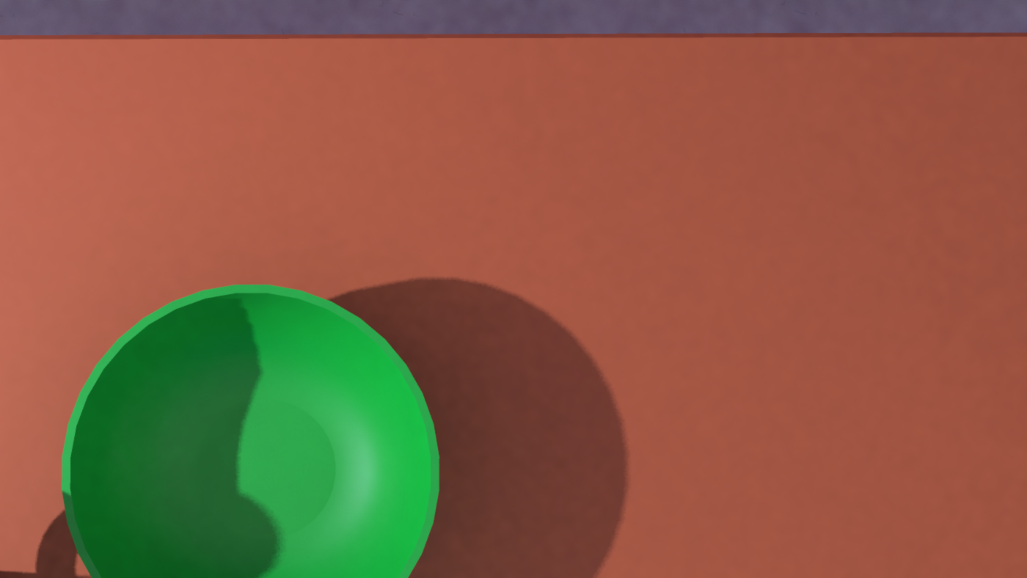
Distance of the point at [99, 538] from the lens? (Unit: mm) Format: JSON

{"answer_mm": 765}

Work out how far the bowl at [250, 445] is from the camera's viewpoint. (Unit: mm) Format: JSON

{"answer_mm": 797}

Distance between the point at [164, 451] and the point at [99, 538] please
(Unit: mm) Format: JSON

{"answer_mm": 46}

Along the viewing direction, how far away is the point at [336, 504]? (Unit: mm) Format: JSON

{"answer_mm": 796}

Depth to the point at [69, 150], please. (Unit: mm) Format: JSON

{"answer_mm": 808}

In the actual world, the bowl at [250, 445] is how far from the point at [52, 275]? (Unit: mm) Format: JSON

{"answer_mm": 99}

